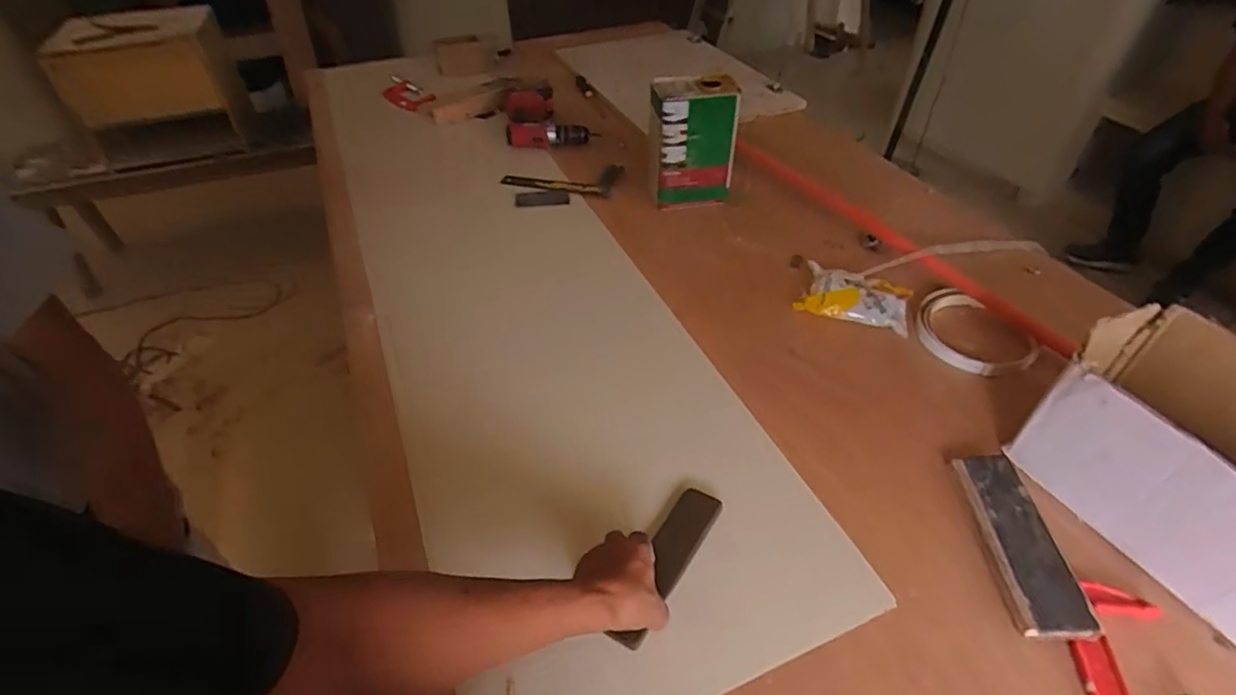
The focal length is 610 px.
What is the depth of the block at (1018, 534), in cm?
67.9
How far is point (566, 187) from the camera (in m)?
1.303
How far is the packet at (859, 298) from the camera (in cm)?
98.3
